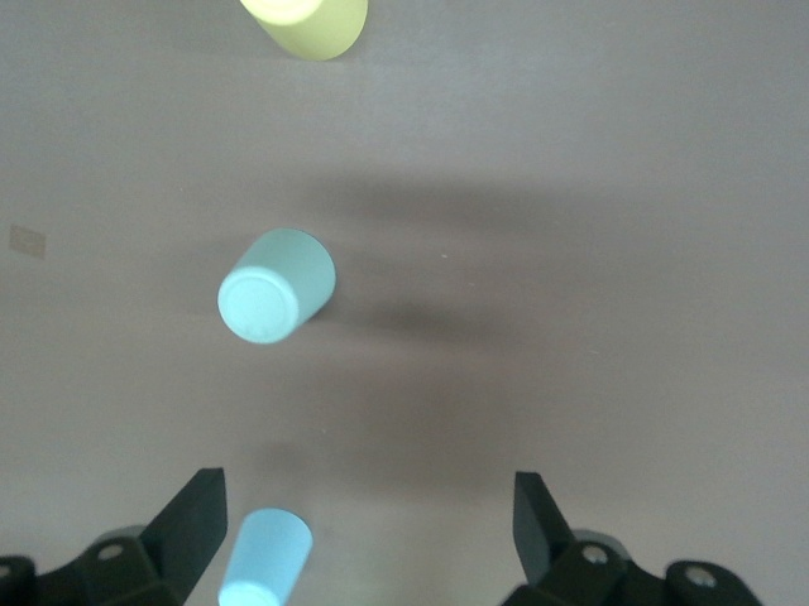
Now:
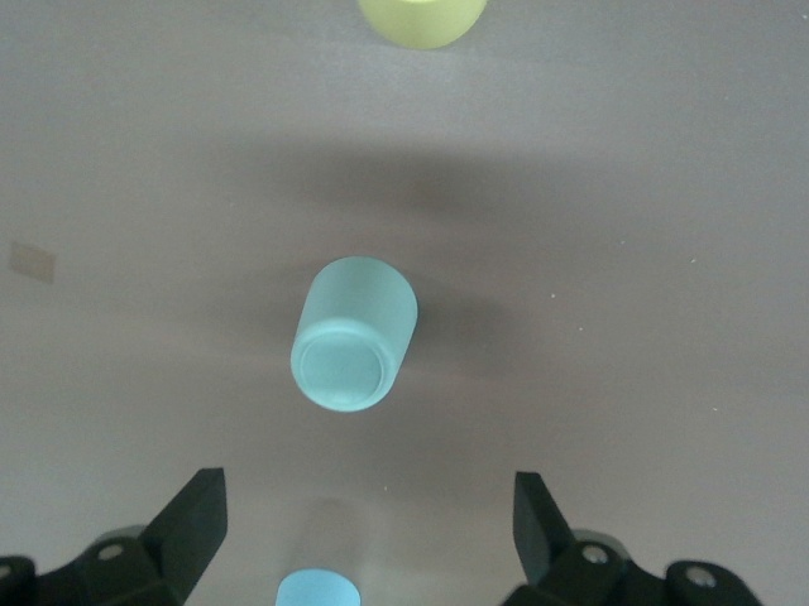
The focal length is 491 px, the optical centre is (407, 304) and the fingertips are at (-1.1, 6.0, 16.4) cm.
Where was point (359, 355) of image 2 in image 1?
[270, 296]
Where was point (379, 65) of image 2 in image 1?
[287, 74]
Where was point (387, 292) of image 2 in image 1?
[303, 254]
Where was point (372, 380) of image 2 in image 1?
[279, 316]
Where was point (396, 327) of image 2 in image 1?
[306, 280]
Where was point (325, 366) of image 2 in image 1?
[244, 305]
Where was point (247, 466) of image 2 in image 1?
[211, 418]
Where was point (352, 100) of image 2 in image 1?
[269, 102]
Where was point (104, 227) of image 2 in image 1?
[83, 210]
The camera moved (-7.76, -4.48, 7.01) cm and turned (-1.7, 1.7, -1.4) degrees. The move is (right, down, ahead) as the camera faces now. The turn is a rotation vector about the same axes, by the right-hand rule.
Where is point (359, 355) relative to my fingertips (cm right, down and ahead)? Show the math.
In image 1: (270, 296)
Lens distortion: small
With the camera's turn undone = (270, 296) rotated by (1.7, -1.7, 1.4) degrees = (254, 278)
Parallax in x = 254 − 359 = -105 px
Pixels from centre = 254 − 407 = -153 px
Depth = (focal length × move right − pixels from centre × move ahead) ÷ parallax = (491 × (-7.76) − (-153) × 7.01) ÷ (-105) = (-3810.16 − (-1072.53)) ÷ (-105) = -2737.63 ÷ (-105) = 26.1 cm
Right of the camera = (x − centre x) × depth ÷ focal length = (359 − 407) × 26.1 ÷ 491 = -2.6 cm
Down from the camera = (y − centre y) × depth ÷ focal length = (355 − 304) × 26.1 ÷ 491 = 2.7 cm
Offset = (right, down, depth) − fingertips = (-2.6, 2.7, 26.1) − (-1.1, 6.0, 16.4) = (-1.5, -3.3, 9.7) cm
If I closed now, would that point be between the fingertips? no
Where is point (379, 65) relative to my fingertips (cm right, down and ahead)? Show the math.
In image 1: (287, 74)
Lens distortion: small
With the camera's turn undone = (287, 74) rotated by (1.7, -1.7, 1.4) degrees = (276, 51)
Parallax in x = 276 − 379 = -103 px
Pixels from centre = 276 − 407 = -131 px
Depth = (focal length × move right − pixels from centre × move ahead) ÷ parallax = (491 × (-7.76) − (-131) × 7.01) ÷ (-103) = (-3810.16 − (-918.31)) ÷ (-103) = -2891.85 ÷ (-103) = 28.1 cm
Right of the camera ≈ -1.6 cm
Down from the camera ≈ -13.9 cm
Offset = (right, down, depth) − fingertips = (-1.6, -13.9, 28.1) − (-1.1, 6.0, 16.4) = (-0.5, -19.9, 11.7) cm
If I closed now, would that point be between the fingertips? no
